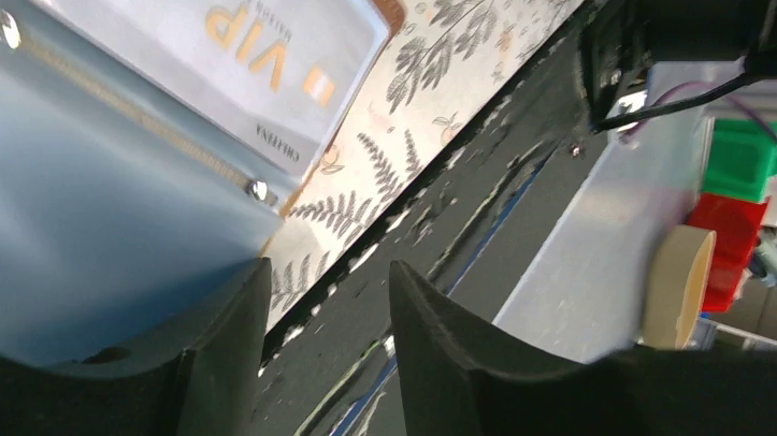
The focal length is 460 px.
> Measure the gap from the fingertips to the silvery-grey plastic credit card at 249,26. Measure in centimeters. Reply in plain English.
From the end effector fingertips to the silvery-grey plastic credit card at 249,26 it is 7.6 cm.
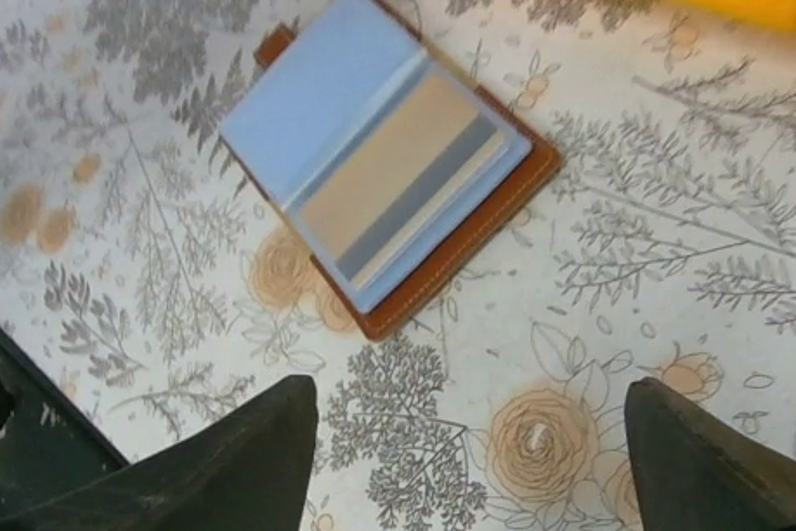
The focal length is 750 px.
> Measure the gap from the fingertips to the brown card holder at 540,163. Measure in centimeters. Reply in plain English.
From the end effector fingertips to the brown card holder at 540,163 it is 15.8 cm.
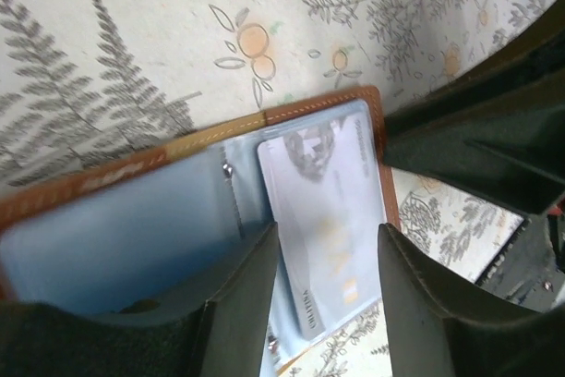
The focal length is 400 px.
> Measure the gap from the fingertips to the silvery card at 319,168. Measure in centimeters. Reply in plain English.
From the end effector fingertips to the silvery card at 319,168 it is 2.4 cm.
